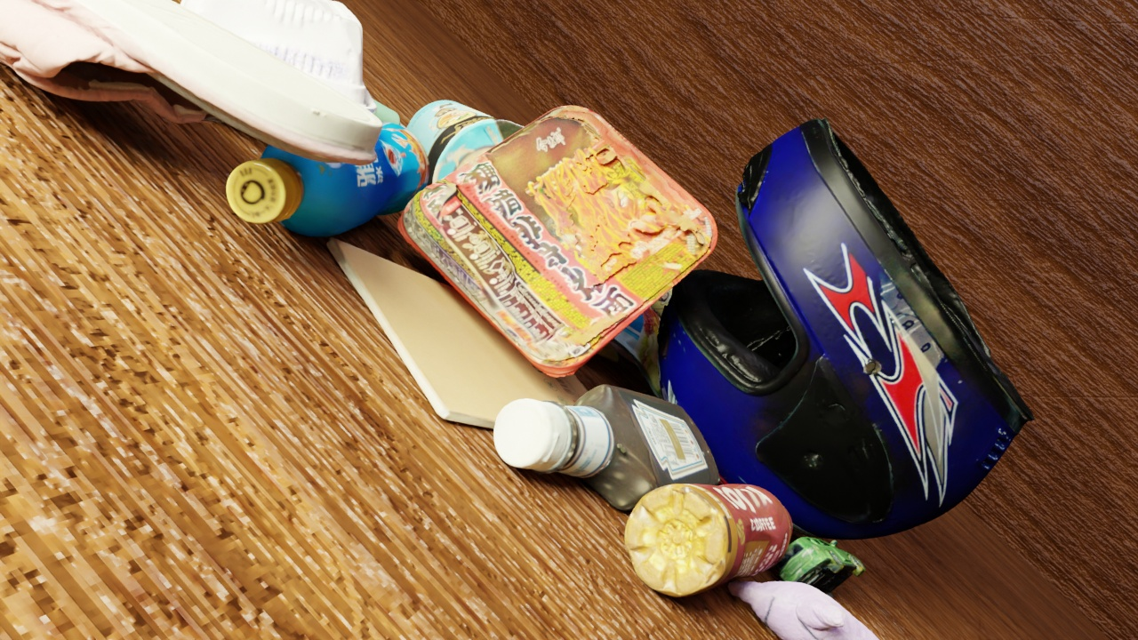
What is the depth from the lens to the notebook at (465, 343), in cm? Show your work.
Edges: (332, 239), (565, 404)
True span across the view ~ 18.5 cm
Span in pixels = sqrt((565 - 332)**2 + (404 - 239)**2) = 286 px
Focal length ~ 820 px
Distance = focal length * true span / span in pixels = 820 * 18.5 / 286 = 53.0 cm
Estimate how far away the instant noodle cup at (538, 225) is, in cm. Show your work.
Edges: (479, 150), (640, 316)
True span across the view ~ 16.5 cm
Span in pixels = sqrt((640 - 479)**2 + (316 - 150)**2) = 231 px
Distance = focal length * true span / span in pixels = 820 * 16.5 / 231 = 58.6 cm
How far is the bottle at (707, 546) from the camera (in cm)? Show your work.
Edges: (623, 539), (790, 539)
True span across the view ~ 10.1 cm
Span in pixels = 790 - 623 = 167 px
Distance = focal length * true span / span in pixels = 820 * 10.1 / 167 = 49.6 cm
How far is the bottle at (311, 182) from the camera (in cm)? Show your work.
Edges: (228, 203), (427, 166)
True span across the view ~ 12.1 cm
Span in pixels = sqrt((427 - 228)**2 + (203 - 166)**2) = 202 px
Distance = focal length * true span / span in pixels = 820 * 12.1 / 202 = 49.1 cm
